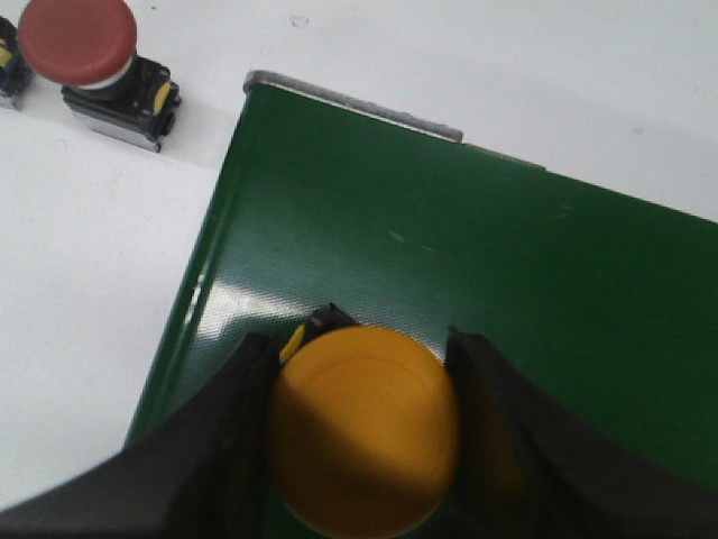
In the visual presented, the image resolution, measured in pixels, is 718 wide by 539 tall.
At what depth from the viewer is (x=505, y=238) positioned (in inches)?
7.75

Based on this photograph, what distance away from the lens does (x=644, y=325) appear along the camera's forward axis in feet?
0.645

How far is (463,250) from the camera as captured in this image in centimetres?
19.4

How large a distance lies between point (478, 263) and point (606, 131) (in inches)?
5.69

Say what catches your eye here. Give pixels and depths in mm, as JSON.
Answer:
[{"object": "yellow button", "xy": [365, 431], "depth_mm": 102}]

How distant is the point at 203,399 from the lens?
0.084 meters

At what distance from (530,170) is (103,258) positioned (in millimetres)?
186

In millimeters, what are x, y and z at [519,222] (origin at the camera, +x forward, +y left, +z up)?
(198, -57, 9)

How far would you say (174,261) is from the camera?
0.253 m

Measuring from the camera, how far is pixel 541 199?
20.1 centimetres

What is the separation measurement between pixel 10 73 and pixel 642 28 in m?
0.313

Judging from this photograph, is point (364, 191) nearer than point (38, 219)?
Yes

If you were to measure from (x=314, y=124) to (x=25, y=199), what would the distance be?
147 mm

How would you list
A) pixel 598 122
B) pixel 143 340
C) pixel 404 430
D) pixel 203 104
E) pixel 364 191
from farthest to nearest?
pixel 598 122
pixel 203 104
pixel 143 340
pixel 364 191
pixel 404 430

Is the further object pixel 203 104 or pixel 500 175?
pixel 203 104

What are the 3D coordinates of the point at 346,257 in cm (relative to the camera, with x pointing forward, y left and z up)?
(18.9, 0.5, -0.4)

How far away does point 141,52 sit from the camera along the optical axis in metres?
0.267

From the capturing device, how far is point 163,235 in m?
0.254
